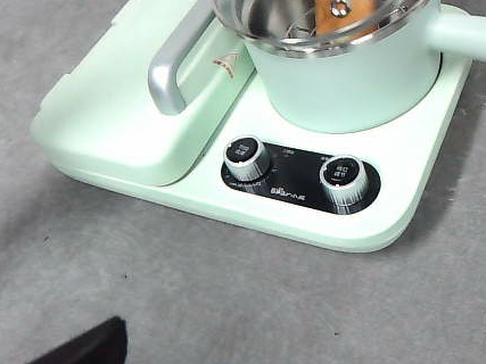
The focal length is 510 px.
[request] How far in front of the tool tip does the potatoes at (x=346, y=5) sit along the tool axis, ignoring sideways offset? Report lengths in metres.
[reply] 0.285
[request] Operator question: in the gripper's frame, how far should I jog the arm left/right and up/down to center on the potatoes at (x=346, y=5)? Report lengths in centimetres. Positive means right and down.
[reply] (+2.7, -7.5)
